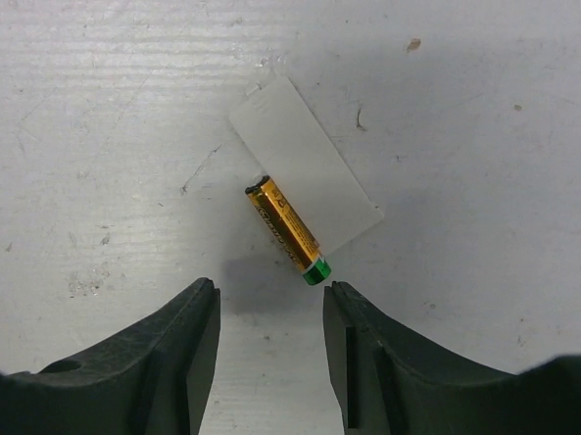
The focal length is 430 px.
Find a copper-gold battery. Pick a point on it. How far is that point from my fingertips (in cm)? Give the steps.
Where the fingertips would meet: pixel (270, 286), depth ≈ 14.9 cm
Copper-gold battery: pixel (286, 225), depth ≈ 14.8 cm
Forward = object depth - fingertip depth = 14.8 - 14.9 = -0.1 cm
Right of the fingertips ≈ 0.6 cm
Down from the fingertips ≈ -2.1 cm
Total distance = √(forward² + right² + down²) = √((-0.1)² + 0.6² + (-2.1)²) = 2.2 cm
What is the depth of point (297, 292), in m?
0.17
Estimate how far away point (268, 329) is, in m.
0.17
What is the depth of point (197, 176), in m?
0.15
